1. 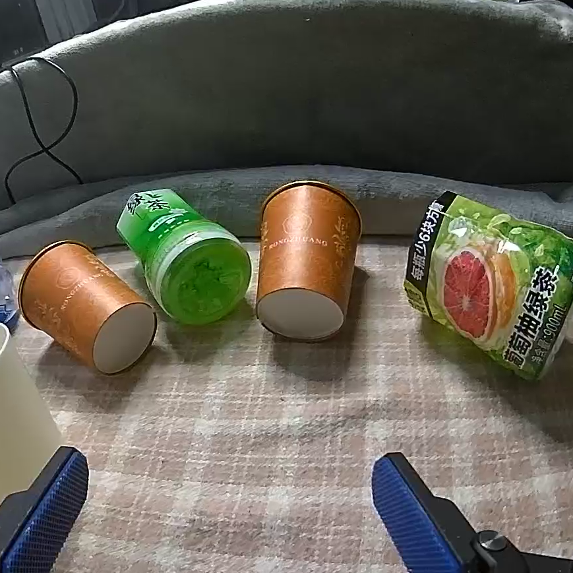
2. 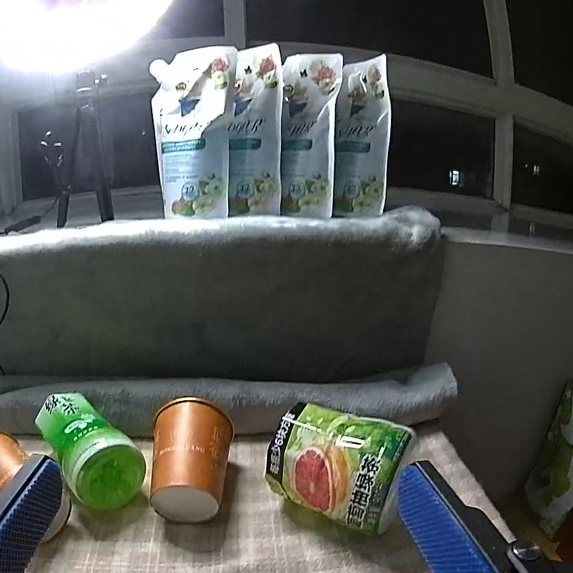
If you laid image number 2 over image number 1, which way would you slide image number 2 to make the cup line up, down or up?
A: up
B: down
A
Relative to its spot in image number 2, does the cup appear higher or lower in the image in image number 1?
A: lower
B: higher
B
